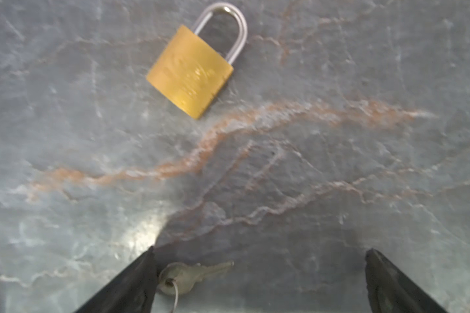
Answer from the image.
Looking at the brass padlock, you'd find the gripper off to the right in this shot.
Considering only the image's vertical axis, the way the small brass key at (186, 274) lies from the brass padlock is down.
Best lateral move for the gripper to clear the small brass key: right.
